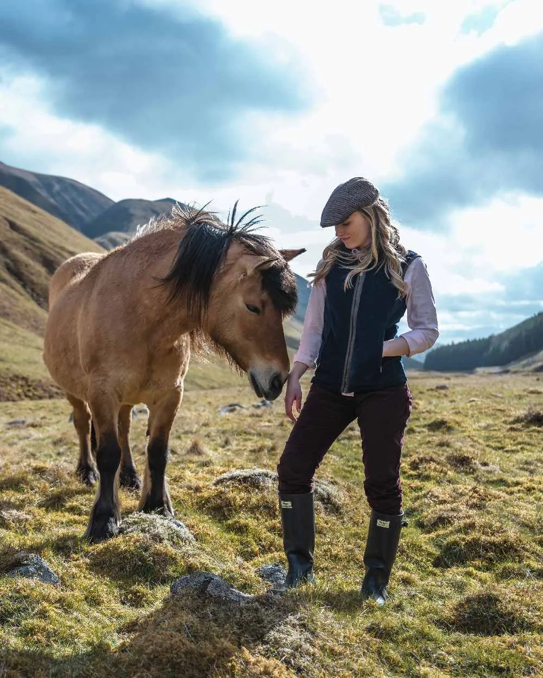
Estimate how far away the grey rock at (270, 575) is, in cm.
492.2
